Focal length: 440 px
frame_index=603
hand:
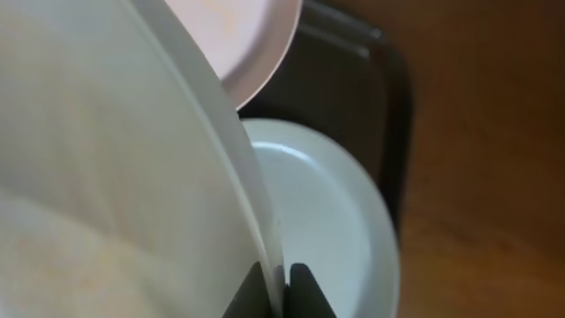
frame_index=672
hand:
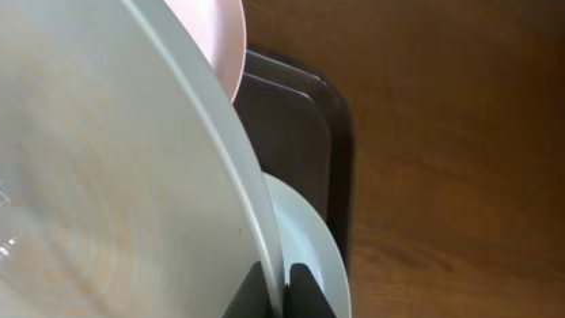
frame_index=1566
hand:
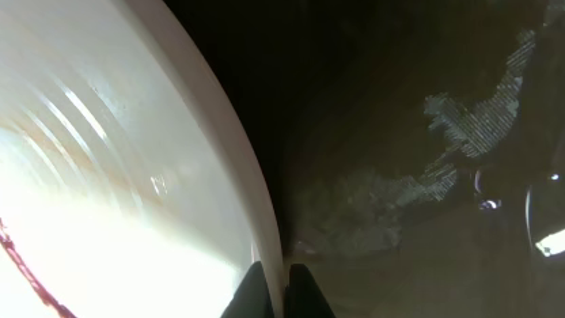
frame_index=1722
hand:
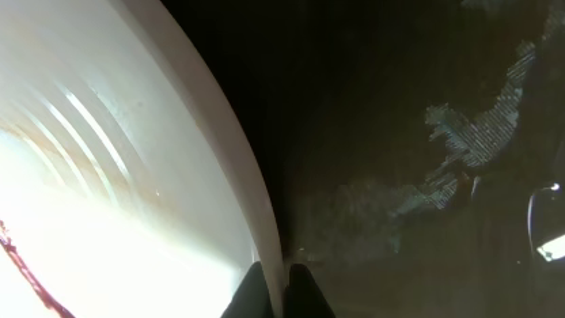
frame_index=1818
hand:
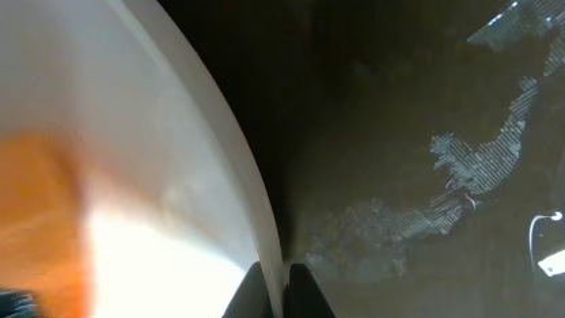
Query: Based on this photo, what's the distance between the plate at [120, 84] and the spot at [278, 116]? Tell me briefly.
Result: Roughly 37mm.
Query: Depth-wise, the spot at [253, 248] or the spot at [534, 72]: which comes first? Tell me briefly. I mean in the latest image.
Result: Closer: the spot at [534, 72]
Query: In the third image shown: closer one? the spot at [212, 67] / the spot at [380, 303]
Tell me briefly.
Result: I'd say the spot at [212, 67].
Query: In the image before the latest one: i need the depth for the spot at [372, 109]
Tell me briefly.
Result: I'd say 85mm.
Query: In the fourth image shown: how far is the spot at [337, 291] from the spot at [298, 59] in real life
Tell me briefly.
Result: They're about 62mm apart.
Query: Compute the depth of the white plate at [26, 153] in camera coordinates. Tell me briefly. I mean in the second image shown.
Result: The camera is 119mm from the white plate at [26, 153].
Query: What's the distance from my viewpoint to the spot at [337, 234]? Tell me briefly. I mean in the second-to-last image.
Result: About 104mm from the camera.
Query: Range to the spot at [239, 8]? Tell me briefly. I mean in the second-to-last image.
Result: The spot at [239, 8] sits about 81mm away.
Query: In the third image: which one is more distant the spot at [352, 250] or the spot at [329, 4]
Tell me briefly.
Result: The spot at [352, 250] sits farther back.
